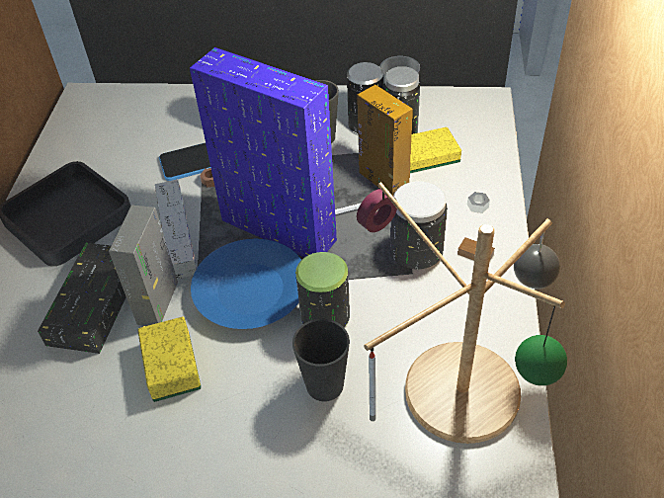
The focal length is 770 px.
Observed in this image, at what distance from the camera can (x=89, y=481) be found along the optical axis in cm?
99.5

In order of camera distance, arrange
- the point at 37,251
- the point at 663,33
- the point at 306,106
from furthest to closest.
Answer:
the point at 37,251, the point at 306,106, the point at 663,33

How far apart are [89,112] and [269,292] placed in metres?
0.624

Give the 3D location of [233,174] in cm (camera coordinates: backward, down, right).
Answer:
(-119.1, -11.6, -15.3)

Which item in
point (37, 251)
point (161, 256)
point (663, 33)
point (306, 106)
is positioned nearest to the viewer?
point (663, 33)

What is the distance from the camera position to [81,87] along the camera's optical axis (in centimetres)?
159.0

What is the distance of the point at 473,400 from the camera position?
1.036 m

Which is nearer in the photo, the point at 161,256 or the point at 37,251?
the point at 161,256

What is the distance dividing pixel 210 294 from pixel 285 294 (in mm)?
115

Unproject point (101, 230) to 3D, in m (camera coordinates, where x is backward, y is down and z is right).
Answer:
(-1.283, -0.031, -0.388)

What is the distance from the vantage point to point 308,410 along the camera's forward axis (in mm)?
1052

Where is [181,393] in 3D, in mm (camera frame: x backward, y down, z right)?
(-1075, 204, -212)

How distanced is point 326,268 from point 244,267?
19.7 cm

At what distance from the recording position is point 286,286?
119.2 cm

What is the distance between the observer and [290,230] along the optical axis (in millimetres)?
1208

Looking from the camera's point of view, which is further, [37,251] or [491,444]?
[37,251]

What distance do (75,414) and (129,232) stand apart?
265 millimetres

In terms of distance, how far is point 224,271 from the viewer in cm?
121.8

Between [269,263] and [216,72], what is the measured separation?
31.9cm

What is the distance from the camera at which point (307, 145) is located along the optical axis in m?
1.048

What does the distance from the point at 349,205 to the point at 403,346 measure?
0.304m

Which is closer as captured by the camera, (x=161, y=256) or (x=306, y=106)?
(x=306, y=106)

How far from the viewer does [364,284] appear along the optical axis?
1.199 meters
